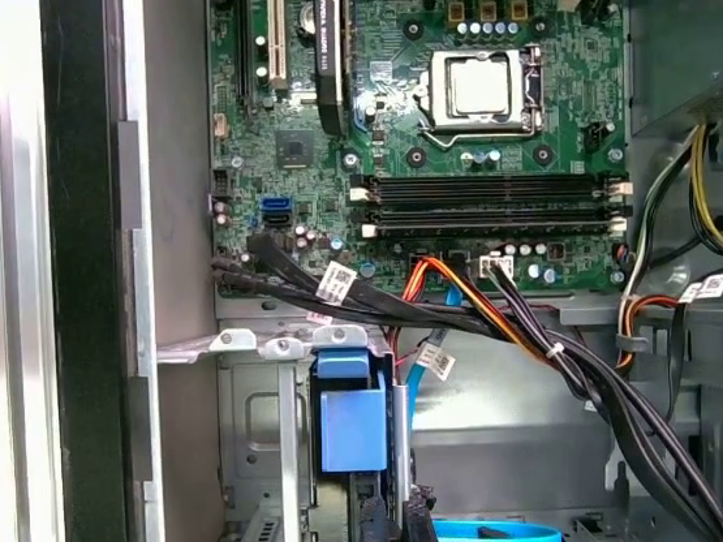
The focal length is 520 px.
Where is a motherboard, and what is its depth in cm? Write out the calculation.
Location: (391, 133)
Opposite edges: (212, 145), (624, 145)
Apparent size = 624 − 212 = 412 px
Physical size ≈ 24.3 cm
Depth = focal length × physical size ÷ apparent size = 520 × 24.3 ÷ 412 = 30.7 cm
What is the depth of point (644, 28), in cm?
29.8
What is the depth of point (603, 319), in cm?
31.1
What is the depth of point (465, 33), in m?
0.299
